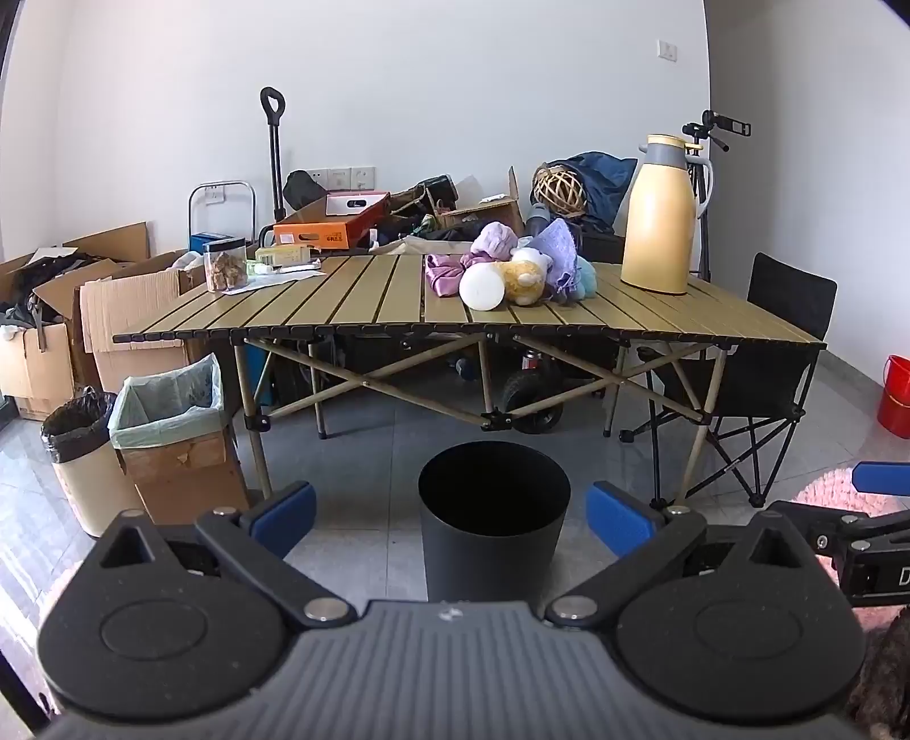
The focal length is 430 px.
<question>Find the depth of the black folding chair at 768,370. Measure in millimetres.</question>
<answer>Approximately 818 millimetres</answer>
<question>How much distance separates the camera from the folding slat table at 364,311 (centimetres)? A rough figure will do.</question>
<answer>Approximately 56 centimetres</answer>
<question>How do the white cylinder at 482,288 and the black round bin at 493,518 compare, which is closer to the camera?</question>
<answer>The white cylinder</answer>
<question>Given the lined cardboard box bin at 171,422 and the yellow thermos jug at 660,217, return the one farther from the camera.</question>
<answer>The yellow thermos jug</answer>
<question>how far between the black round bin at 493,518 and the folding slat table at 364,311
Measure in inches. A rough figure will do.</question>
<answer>Approximately 17 inches</answer>
